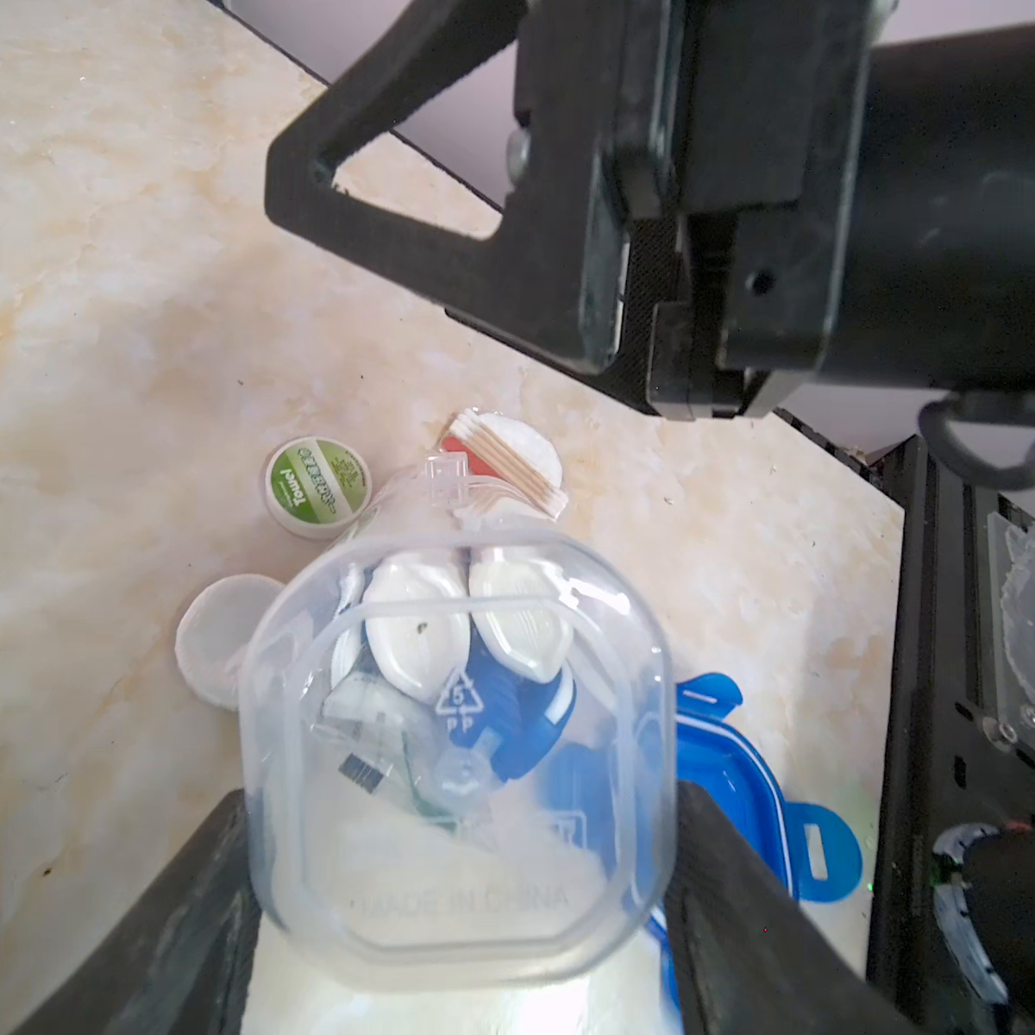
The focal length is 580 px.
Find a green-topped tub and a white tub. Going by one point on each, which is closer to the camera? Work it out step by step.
Green-topped tub: at (319, 486), depth ≈ 26.2 cm
White tub: at (221, 639), depth ≈ 21.4 cm
Depths: 21.4 < 26.2
Closer to the camera: white tub
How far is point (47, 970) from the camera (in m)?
0.16
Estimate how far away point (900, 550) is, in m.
0.39
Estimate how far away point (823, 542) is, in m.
0.36
